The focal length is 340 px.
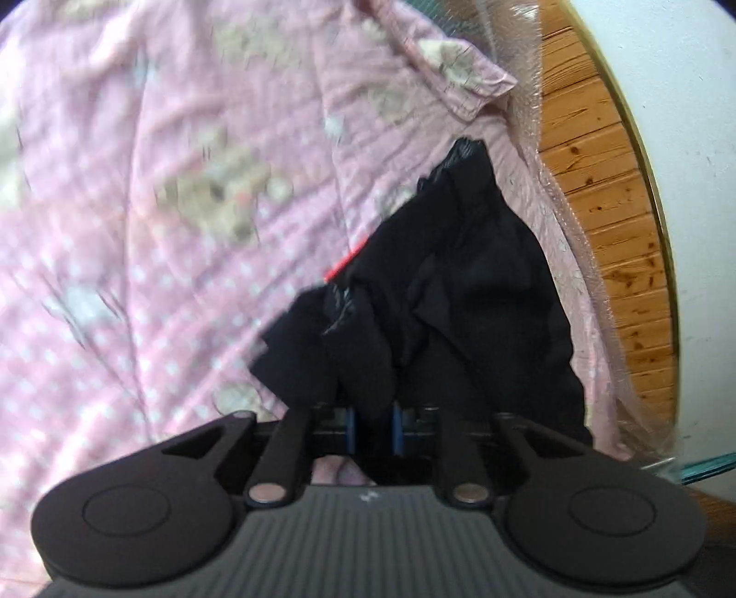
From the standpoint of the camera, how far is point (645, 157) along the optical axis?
42.4 centimetres

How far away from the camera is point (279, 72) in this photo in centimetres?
19.0

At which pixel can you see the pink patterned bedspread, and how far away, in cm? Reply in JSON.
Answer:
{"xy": [161, 207], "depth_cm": 12.6}

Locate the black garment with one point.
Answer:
(465, 294)

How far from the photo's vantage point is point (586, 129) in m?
0.458

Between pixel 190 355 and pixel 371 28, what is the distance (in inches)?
14.72

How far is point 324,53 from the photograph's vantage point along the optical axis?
227 mm

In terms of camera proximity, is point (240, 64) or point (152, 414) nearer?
point (152, 414)

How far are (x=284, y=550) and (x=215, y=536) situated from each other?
1.3 centimetres

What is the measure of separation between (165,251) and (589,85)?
651 mm

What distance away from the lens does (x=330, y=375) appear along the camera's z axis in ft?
0.513

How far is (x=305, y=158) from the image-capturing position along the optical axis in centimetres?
19.2

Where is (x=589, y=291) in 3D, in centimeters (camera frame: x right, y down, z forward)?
(48.6, -3.9, 64.4)

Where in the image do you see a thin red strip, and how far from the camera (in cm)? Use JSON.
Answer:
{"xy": [344, 263], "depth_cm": 18.7}

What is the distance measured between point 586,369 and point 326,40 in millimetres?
689

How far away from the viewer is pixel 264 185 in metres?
0.168

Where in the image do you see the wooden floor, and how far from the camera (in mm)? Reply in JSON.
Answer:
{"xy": [612, 207], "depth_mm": 521}

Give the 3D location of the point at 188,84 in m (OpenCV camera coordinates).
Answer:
(-0.102, -0.126, 0.140)

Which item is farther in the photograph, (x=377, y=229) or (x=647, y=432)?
(x=647, y=432)

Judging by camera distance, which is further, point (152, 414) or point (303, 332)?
point (303, 332)

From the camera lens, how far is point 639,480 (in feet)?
0.167
